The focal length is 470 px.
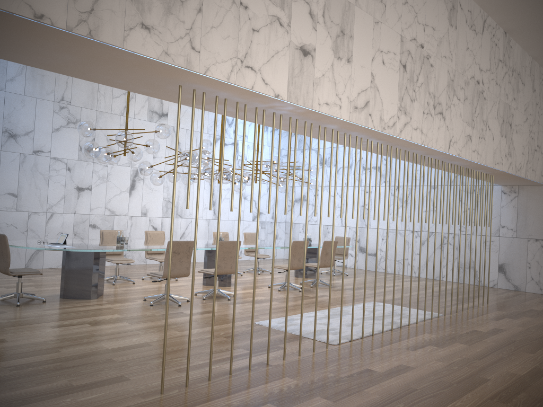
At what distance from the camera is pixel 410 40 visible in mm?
5941

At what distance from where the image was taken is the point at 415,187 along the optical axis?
264 inches

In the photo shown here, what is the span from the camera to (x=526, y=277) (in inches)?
432

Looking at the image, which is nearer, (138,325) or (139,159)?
(138,325)

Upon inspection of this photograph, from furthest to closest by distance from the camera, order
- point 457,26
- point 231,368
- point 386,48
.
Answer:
point 457,26
point 386,48
point 231,368

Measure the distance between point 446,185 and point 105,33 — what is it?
1101 centimetres

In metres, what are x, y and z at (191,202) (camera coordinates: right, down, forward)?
(-2.27, -0.02, 13.37)

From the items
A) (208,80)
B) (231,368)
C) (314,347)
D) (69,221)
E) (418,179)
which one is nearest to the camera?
(208,80)

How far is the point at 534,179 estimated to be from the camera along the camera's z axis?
998cm

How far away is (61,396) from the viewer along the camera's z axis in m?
3.54

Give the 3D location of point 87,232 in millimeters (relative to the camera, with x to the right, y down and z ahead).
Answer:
(-4382, 700, 11183)

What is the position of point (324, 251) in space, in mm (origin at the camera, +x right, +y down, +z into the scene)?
(1109, 1009, 9887)

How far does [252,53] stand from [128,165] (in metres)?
8.69

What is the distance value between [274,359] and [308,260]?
665cm

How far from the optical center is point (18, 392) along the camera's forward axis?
3570mm

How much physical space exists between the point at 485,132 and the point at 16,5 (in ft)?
23.9

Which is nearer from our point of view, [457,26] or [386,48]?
[386,48]

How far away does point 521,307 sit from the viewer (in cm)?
880

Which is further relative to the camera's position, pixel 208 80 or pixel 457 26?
pixel 457 26

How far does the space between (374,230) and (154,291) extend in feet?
24.8

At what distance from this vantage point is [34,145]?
1028 cm

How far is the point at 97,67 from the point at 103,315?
150 inches

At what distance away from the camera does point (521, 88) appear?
9.23m
